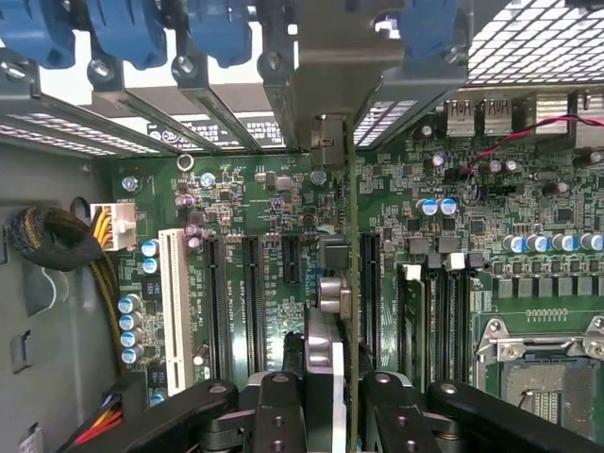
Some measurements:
- Given the gpu at (x=332, y=293) and the green board at (x=472, y=244), return the one closer to the camera. Reply in plain English.
- Looking at the gpu at (x=332, y=293) and the green board at (x=472, y=244), the camera sits closer to the gpu.
- i need the depth for the blue clips at (x=122, y=27)
Answer in cm. Reply in plain English.
- From the viewpoint of this photo, the blue clips at (x=122, y=27) is 7.3 centimeters away.
- The spot at (x=250, y=285) — depth, in cm? Reply in plain English.
- The distance from the camera to the spot at (x=250, y=285) is 19.8 centimeters.
